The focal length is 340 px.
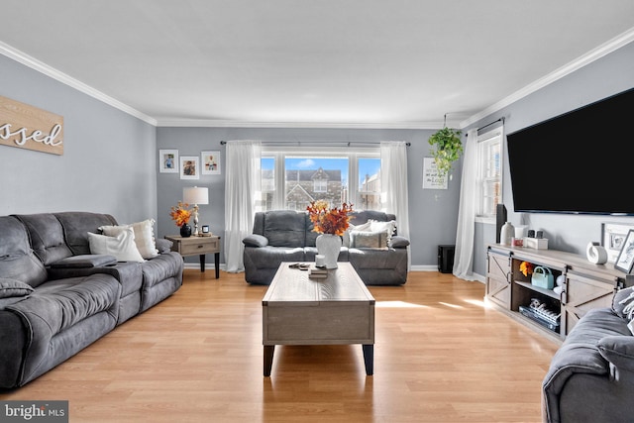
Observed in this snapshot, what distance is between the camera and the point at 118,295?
9.60 ft

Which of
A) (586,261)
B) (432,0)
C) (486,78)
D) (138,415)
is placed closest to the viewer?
(138,415)

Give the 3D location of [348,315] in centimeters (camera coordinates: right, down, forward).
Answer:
(20, 66, 218)

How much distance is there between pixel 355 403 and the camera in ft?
6.29

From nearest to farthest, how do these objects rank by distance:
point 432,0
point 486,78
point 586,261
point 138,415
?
1. point 138,415
2. point 432,0
3. point 586,261
4. point 486,78

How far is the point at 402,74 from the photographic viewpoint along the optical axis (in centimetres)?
348

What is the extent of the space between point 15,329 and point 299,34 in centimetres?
266

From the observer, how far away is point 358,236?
488 cm

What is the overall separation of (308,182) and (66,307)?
12.9 feet

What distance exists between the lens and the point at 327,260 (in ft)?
10.4

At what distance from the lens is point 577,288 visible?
2.59 meters

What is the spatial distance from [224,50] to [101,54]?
1134mm

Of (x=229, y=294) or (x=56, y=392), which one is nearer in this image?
(x=56, y=392)

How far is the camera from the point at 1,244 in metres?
2.64

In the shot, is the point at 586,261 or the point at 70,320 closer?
the point at 70,320

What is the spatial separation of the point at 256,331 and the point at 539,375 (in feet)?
6.94

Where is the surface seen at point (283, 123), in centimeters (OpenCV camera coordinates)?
(-54, -143, 559)

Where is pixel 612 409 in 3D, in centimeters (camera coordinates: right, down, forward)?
(112, 75, 131)

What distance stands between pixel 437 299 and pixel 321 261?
1680 millimetres

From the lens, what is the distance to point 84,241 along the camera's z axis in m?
3.48

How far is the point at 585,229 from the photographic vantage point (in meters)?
3.04

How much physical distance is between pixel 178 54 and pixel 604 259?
3.84 metres

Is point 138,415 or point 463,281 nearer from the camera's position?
point 138,415
